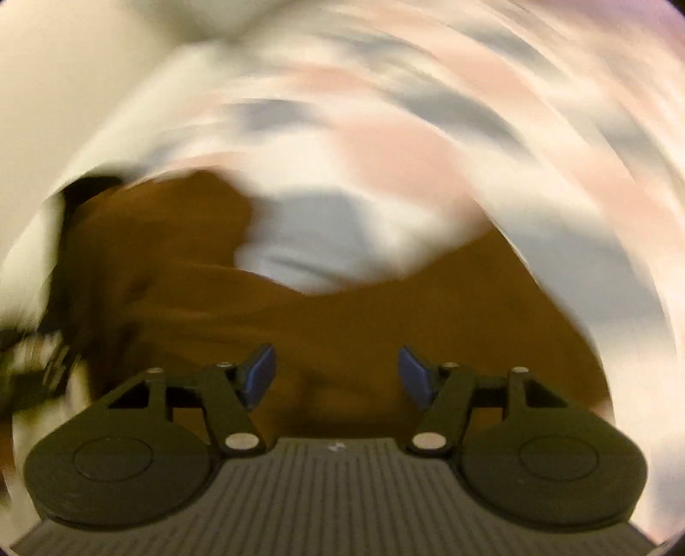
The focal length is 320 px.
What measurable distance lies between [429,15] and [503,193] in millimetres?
431

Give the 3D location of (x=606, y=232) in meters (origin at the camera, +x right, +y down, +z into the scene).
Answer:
(0.246, -0.043, 0.220)

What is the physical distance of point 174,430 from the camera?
5.6cm

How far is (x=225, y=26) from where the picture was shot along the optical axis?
56.5cm

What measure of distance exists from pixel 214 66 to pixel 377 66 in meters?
0.40

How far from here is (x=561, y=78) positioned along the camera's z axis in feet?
1.05

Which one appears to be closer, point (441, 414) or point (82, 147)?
point (441, 414)

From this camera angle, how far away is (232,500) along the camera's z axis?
0.04 m

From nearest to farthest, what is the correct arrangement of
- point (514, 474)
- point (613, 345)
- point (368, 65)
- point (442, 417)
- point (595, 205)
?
1. point (514, 474)
2. point (442, 417)
3. point (613, 345)
4. point (595, 205)
5. point (368, 65)

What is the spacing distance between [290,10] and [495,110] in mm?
641

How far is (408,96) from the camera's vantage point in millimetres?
317

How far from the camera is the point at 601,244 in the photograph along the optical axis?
21.9 centimetres

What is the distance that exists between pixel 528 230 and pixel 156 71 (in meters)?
0.79

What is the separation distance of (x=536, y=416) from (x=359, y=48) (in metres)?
0.54

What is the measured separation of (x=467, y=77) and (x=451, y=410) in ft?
1.38

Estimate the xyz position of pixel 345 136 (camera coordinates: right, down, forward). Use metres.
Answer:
(0.005, -0.145, 0.307)

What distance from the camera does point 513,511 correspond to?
0.04 metres

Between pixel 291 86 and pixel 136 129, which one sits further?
pixel 136 129

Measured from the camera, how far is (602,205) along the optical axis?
9.04 inches

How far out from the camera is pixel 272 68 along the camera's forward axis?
1.434ft

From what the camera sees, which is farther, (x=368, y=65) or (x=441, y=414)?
(x=368, y=65)

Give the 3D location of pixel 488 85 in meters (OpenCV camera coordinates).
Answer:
(0.188, -0.247, 0.324)

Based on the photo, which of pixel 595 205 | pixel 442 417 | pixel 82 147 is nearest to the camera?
pixel 442 417
